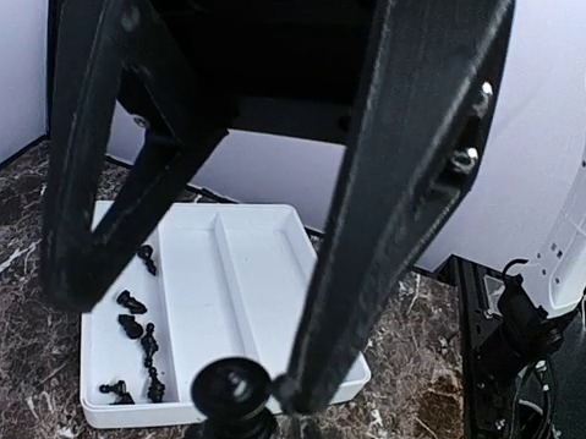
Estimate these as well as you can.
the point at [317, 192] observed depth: 653 millimetres
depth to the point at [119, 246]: 100 millimetres
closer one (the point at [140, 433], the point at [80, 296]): the point at [80, 296]
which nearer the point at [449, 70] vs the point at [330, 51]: the point at [449, 70]
